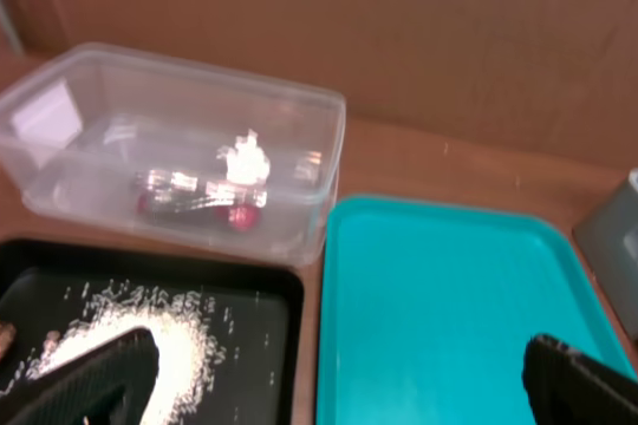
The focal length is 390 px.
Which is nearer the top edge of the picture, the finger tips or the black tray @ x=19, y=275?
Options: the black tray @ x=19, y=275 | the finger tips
the black tray @ x=19, y=275
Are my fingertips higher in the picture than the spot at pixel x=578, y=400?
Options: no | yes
yes
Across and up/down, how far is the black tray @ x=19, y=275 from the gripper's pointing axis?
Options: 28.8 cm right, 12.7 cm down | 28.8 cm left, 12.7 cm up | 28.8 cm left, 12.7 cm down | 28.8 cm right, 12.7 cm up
28.8 cm left, 12.7 cm down
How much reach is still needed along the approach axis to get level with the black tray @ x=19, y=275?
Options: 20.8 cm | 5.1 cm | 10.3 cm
20.8 cm
